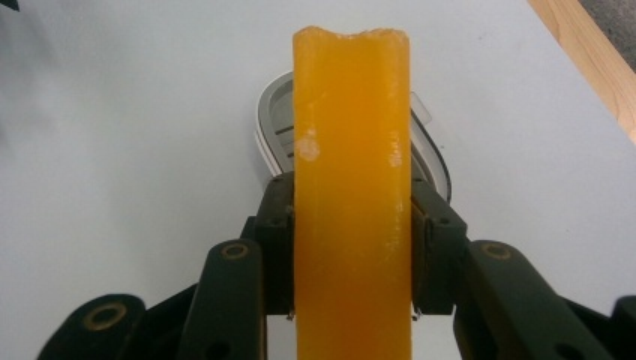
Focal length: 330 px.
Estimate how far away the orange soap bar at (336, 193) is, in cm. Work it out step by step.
True span ~ 2.9 cm
Edge pixels: (296, 193), (410, 193)
Span in pixels = 410 - 296 = 114 px
Depth = focal length * true span / span in pixels = 330 * 2.9 / 114 = 8.4 cm
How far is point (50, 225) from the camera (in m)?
0.229
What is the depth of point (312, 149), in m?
0.081
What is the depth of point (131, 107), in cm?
24.8
